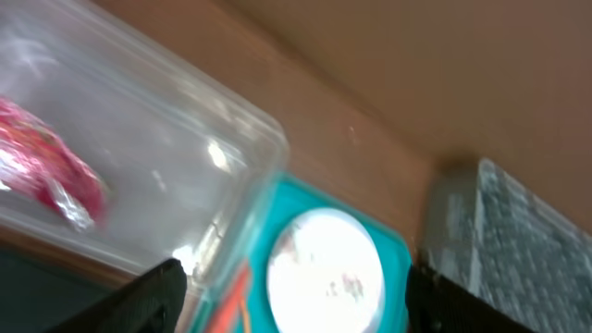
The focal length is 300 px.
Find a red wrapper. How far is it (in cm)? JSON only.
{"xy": [43, 172], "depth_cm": 28.9}
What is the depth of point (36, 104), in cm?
31.4
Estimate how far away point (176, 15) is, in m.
0.414
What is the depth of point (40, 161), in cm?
28.8
